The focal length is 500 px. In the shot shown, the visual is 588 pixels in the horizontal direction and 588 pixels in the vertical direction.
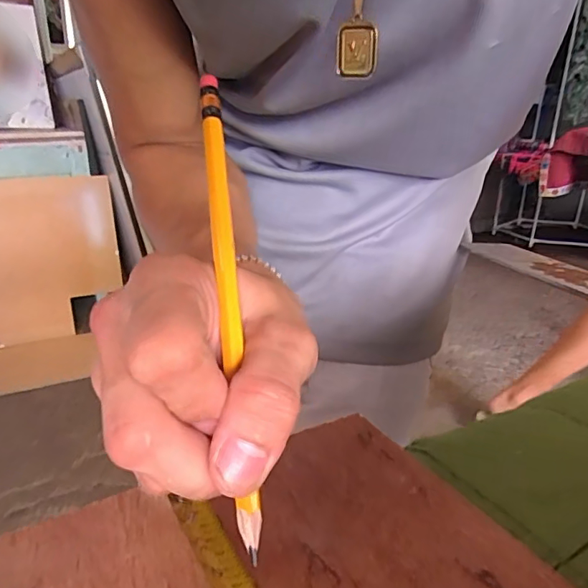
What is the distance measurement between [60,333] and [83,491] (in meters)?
0.983

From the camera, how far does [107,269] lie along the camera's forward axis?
81.23 inches

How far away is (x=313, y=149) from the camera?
0.378 meters

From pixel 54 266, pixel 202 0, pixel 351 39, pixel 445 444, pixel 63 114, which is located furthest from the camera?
pixel 63 114

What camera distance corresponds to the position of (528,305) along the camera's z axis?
2306mm

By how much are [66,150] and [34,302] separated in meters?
0.606

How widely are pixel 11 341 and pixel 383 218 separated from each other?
6.322ft

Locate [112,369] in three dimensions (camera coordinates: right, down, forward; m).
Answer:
(-0.054, 0.022, 0.148)

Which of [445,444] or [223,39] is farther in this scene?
[223,39]

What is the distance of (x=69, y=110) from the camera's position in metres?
2.146

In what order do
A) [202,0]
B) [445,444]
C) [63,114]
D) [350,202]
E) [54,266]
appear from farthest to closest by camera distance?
1. [63,114]
2. [54,266]
3. [350,202]
4. [202,0]
5. [445,444]

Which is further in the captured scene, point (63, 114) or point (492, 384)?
point (63, 114)

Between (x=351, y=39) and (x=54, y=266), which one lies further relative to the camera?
(x=54, y=266)

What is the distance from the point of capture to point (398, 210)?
42.4 cm

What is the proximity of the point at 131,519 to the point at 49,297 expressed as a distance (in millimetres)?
2053

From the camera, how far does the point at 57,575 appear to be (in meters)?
0.143

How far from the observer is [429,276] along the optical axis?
0.436m

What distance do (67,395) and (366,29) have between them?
61.00 inches

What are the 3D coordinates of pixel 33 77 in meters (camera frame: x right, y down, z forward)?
(-1.127, -0.938, 2.163)

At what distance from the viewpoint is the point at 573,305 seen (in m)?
2.267

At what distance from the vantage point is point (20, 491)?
1.198m

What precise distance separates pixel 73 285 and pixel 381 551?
209.4 centimetres

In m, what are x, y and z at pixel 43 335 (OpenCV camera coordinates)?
(-0.999, 0.164, 1.994)
